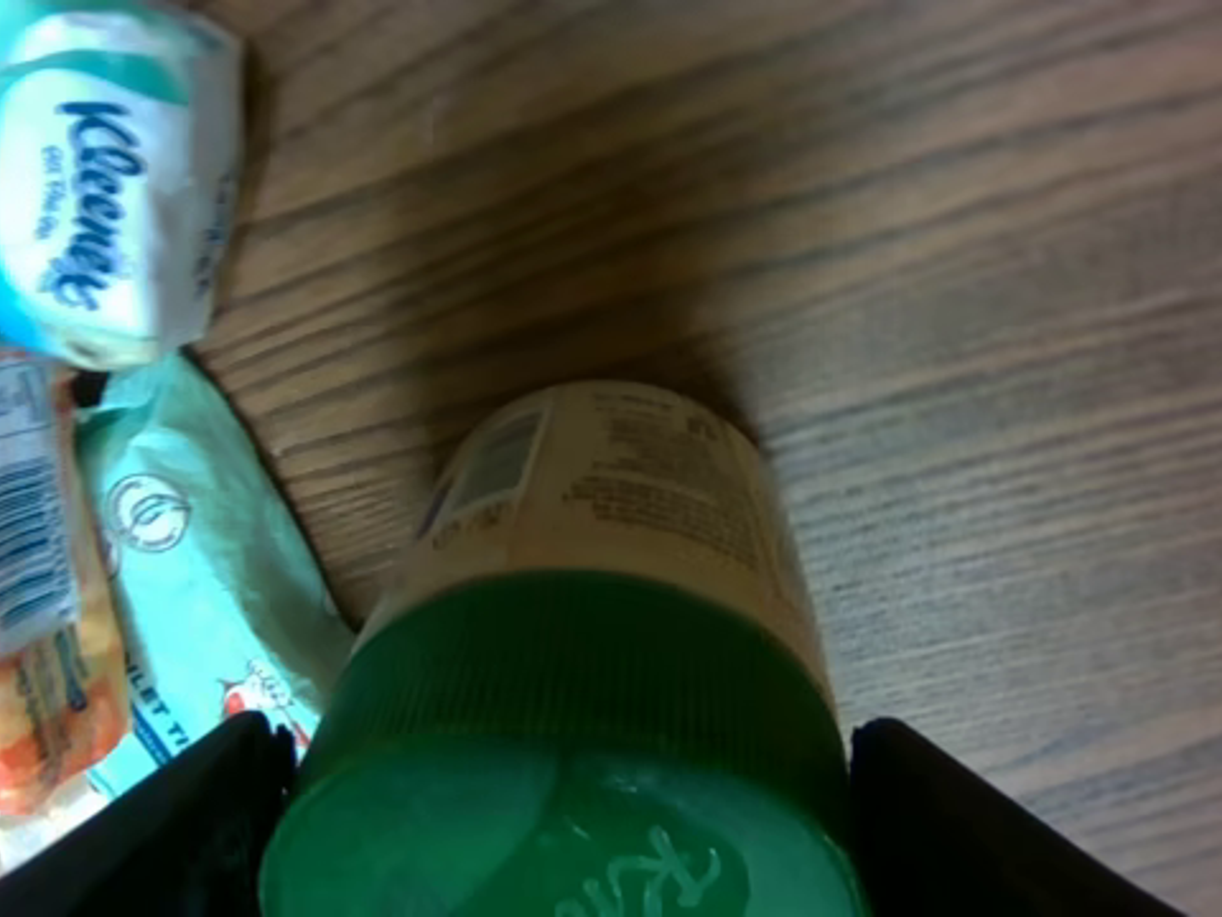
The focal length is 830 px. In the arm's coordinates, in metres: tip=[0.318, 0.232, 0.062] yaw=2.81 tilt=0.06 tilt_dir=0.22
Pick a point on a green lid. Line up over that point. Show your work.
Green lid: at (574, 739)
Spot straight below the gripper: (610, 474)
Error right in the image ≈ 0.000 m
Error up in the image ≈ 0.021 m, ignoring height (the point only appears below the landing spot because of the viewpoint)
Image right, in the arm's axes = (cos(yaw), sin(yaw)) = (cos(2.81), sin(2.81)) = (-0.946, 0.326)
Image up, in the arm's axes = (-sin(yaw), cos(yaw)) = (-0.326, -0.946)
Move = error right * image right + error up * image up = 0.000 * (-0.946, 0.326) + 0.021 * (-0.326, -0.946) = (-0.007, -0.020) m
Target = tip + move = (0.318, 0.232) + (-0.007, -0.020) = (0.311, 0.212) m
Distance to move = sqrt((-0.007)^2 + (-0.020)^2) = 0.021 m
Lined up already (within 0.02 m)? 0.021 >= 0.02, so no
